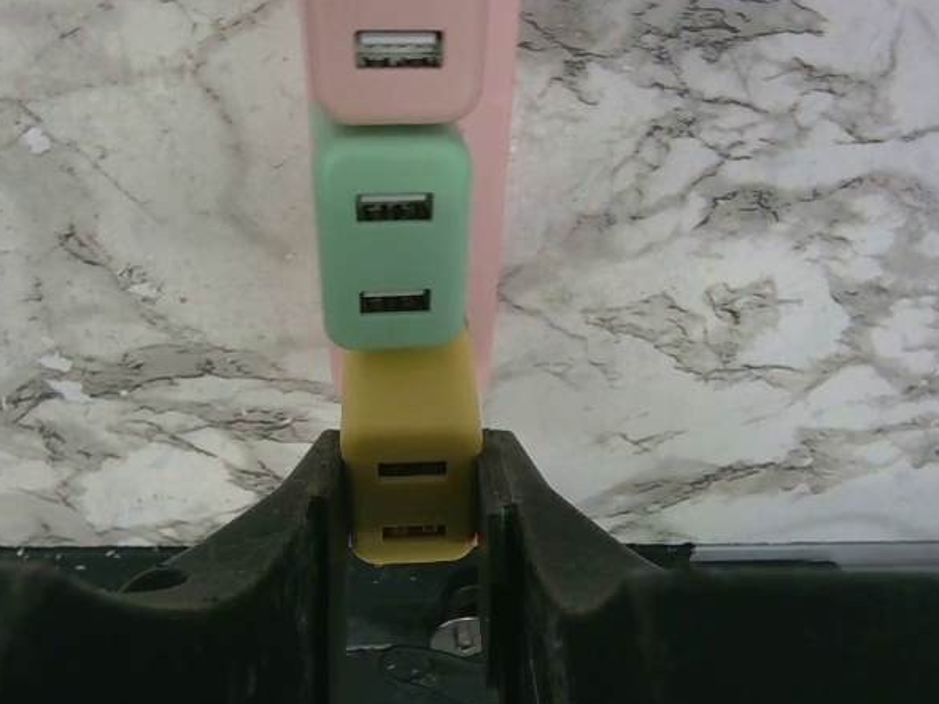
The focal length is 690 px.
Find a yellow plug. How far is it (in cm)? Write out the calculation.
Position in the image: (412, 402)
Edge pixels: (401, 351), (424, 561)
Size in the image = sqrt((424 - 401)^2 + (561 - 351)^2) = 211 px
Real size: about 4.1 cm
Distance = focal length * real size / size in the image = 690 * 4.1 / 211 = 13.4 cm
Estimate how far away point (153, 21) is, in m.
0.153
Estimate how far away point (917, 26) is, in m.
0.181
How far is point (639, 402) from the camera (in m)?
0.249
